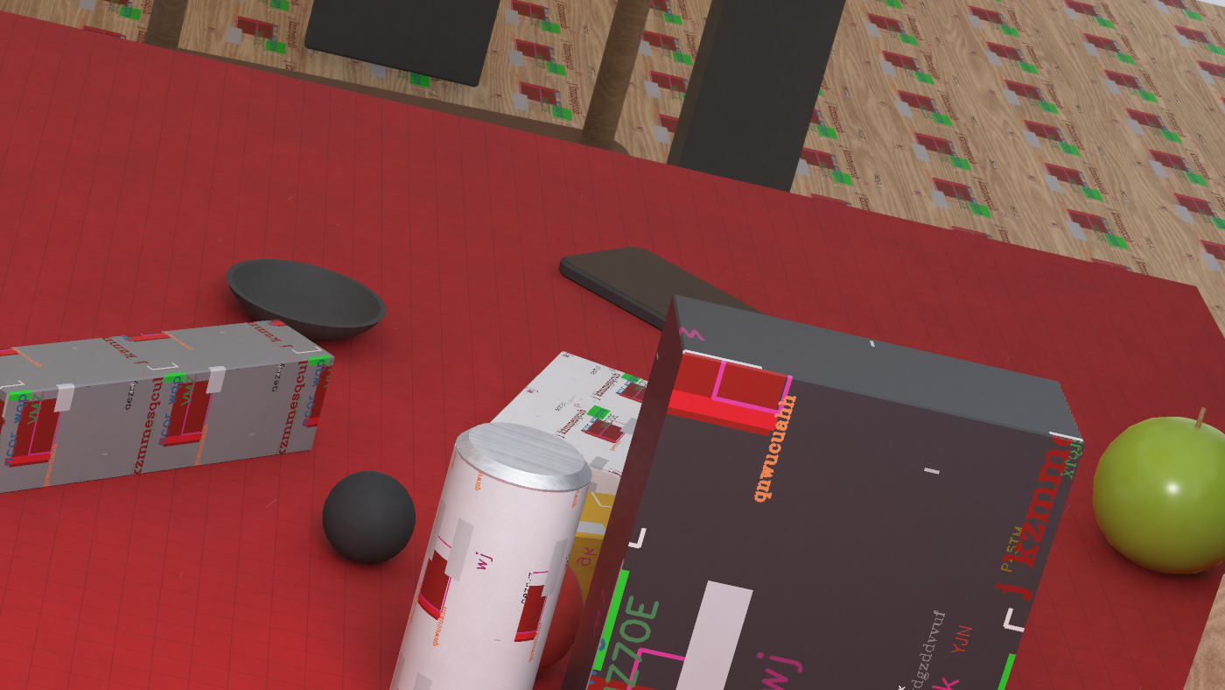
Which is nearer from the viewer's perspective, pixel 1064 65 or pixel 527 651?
pixel 527 651

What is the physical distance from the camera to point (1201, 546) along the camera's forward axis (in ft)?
6.069

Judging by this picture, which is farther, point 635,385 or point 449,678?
point 635,385

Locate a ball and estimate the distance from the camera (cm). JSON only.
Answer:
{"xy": [368, 517], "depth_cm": 163.2}

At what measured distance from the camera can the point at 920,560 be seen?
145.7 centimetres

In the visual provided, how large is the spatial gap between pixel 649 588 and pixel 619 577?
0.041 ft

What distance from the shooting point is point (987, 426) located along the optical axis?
1.438 meters

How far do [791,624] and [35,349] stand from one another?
14.97 inches

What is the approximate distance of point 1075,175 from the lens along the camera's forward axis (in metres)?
5.257

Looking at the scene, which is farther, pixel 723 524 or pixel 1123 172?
pixel 1123 172

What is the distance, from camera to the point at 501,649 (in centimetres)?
146.5

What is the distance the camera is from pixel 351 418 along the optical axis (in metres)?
1.799

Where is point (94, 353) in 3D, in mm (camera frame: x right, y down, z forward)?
(-222, 4, 1667)

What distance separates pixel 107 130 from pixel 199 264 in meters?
0.179

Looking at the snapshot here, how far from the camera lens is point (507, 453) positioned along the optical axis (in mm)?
1454

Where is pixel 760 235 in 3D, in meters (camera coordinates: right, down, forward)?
(0.084, -0.062, 2.202)

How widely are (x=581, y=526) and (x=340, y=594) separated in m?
0.108

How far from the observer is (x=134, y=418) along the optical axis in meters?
1.663
